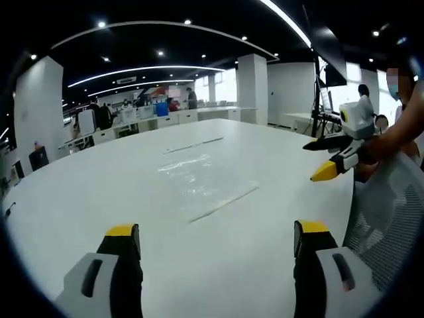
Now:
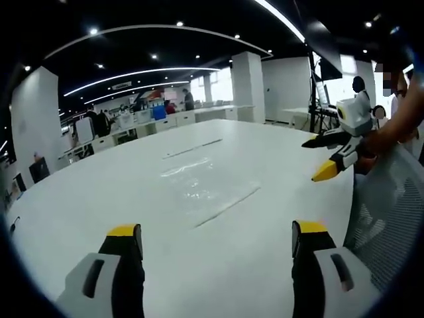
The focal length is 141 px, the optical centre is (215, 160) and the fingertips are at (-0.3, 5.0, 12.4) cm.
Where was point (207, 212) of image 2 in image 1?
[204, 209]
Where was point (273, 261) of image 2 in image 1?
[272, 261]
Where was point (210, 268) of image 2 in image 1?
[204, 265]
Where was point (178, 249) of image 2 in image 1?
[172, 244]
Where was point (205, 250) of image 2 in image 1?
[200, 247]
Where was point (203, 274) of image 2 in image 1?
[196, 271]
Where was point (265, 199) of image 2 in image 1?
[264, 199]
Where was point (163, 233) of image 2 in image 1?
[158, 228]
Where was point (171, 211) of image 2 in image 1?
[167, 205]
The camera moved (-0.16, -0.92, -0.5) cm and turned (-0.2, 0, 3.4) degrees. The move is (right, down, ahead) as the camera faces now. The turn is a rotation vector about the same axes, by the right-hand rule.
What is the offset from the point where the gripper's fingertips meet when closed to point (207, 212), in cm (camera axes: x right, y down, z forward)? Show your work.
In image 1: (204, 209)
Lens distortion: small
Without the rotation = (204, 209) rotated by (0.2, 0, -3.4) degrees = (207, 209)
Shift in y = 209 − 212 = -3 px, too small to triangulate
Depth by eye ≈ 25.3 cm
Right of the camera ≈ -1.5 cm
Down from the camera ≈ 10.0 cm
From the fingertips = (right, down, depth) − fingertips = (-1.5, 10.0, 25.3) − (-0.3, 5.0, 12.4) = (-1.2, 5.0, 12.9) cm
Between the fingers? no
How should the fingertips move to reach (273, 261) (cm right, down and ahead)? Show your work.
In image 1: (272, 261)
Lens distortion: too large to triangulate
Depth by eye ≈ 14.3 cm
Right of the camera ≈ 7.9 cm
Down from the camera ≈ 13.8 cm
From the fingertips = (right, down, depth) − fingertips = (7.9, 13.8, 14.3) − (-0.3, 5.0, 12.4) = (8.2, 8.8, 1.9) cm
Between the fingers? no
